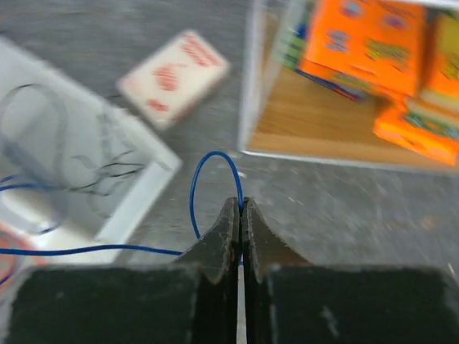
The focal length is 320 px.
(1) If this photo were rotated 180 degrees, would the white divided tray at 54,133 end up right of centre?
A. yes B. no
Solution: A
(2) To put the white divided tray at 54,133 at the image centre by sliding the object itself, should it move right or left?
A. left B. right
Solution: B
